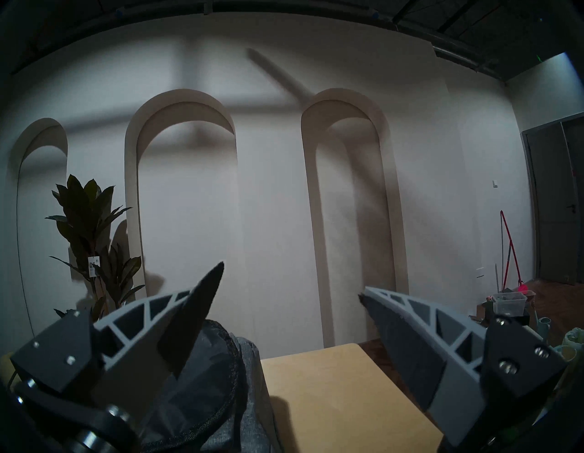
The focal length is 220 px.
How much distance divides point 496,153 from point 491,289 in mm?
1665

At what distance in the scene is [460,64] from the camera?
2.27 m

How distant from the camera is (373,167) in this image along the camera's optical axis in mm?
1950

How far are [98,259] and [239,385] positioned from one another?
151.8cm

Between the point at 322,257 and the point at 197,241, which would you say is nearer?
the point at 197,241

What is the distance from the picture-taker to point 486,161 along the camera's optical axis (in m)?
2.25

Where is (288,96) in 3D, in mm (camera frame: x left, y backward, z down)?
(3, -1643, -997)

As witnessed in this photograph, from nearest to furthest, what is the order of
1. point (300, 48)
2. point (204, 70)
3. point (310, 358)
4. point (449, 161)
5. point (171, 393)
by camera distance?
1. point (171, 393)
2. point (310, 358)
3. point (204, 70)
4. point (300, 48)
5. point (449, 161)

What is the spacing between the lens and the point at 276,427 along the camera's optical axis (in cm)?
32.7

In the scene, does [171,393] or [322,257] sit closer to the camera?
[171,393]

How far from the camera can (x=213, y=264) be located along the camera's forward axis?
5.494 ft

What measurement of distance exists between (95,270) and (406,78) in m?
2.92

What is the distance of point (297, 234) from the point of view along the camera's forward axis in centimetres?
161.1

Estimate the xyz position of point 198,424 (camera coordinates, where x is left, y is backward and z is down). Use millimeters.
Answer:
(75, -154, 165)

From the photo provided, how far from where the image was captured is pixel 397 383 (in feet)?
4.21

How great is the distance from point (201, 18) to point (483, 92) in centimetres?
341.6

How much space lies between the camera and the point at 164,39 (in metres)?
1.48

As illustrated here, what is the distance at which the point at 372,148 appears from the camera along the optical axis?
195.9 centimetres

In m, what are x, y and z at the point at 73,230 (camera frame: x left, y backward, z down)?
(1.284, -1.117, 0.027)

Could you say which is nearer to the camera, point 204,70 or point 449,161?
point 204,70

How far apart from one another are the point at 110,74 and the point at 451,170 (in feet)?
9.94

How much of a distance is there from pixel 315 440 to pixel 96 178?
1.87m

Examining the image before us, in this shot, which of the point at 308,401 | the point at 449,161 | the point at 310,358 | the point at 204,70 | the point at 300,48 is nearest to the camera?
the point at 308,401
